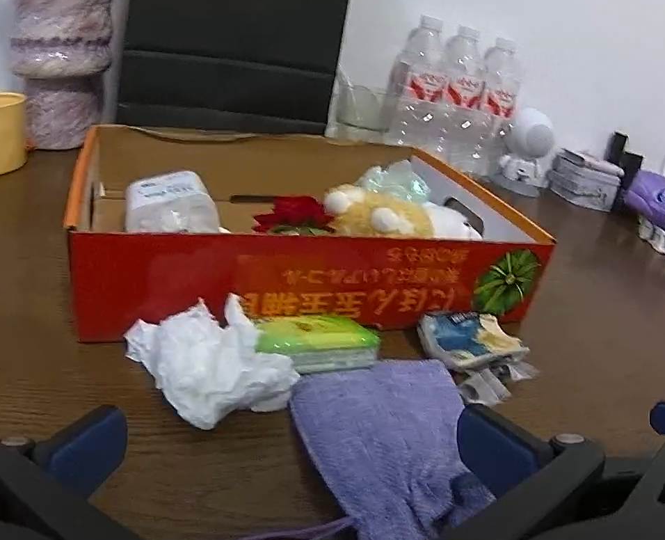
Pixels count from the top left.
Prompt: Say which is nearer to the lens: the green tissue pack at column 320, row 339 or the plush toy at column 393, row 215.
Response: the green tissue pack

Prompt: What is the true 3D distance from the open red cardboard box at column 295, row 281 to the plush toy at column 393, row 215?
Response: ~11.9 centimeters

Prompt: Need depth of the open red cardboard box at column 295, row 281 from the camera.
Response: ~29.9 centimeters

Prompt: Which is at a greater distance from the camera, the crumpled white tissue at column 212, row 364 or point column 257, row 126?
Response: point column 257, row 126

